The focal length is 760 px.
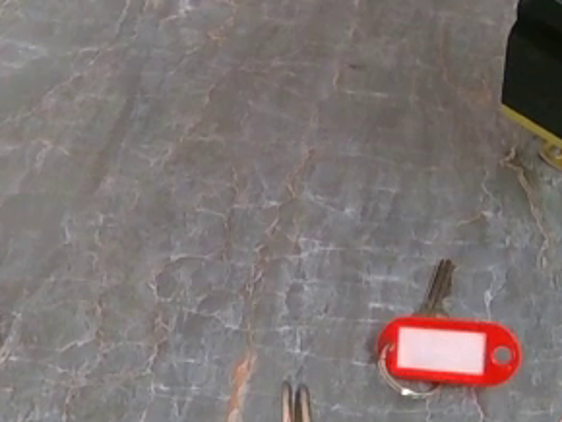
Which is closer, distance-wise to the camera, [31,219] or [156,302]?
[156,302]

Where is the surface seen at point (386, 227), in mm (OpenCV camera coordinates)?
(44, 7, 317)

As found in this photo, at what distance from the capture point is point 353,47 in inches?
15.68

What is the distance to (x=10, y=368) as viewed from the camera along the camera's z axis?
0.27m

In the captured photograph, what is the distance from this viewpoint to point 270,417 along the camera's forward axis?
25.7 centimetres

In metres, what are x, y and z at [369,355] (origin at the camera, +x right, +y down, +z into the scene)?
(0.032, 0.053, 0.276)

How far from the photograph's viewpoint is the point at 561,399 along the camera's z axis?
26.6cm

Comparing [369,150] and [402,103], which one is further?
[402,103]

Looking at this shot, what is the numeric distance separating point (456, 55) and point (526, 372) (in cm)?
18.7

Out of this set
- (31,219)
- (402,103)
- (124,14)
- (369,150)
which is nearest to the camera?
(31,219)

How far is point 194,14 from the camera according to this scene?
41.2cm

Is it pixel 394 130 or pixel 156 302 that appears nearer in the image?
pixel 156 302

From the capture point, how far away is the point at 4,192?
0.32 metres

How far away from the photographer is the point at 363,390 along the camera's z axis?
0.27 metres

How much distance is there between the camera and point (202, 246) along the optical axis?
1.002 feet

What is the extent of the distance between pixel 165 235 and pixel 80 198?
42 mm

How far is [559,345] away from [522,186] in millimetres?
82

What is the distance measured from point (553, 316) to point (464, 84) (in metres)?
0.14

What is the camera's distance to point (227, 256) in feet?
0.99

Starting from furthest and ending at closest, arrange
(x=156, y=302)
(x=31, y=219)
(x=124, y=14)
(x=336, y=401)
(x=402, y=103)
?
(x=124, y=14), (x=402, y=103), (x=31, y=219), (x=156, y=302), (x=336, y=401)

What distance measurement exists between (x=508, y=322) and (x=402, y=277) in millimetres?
44

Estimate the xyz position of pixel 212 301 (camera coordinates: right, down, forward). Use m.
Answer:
(-0.026, 0.034, 0.288)

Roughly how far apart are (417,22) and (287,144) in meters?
0.12
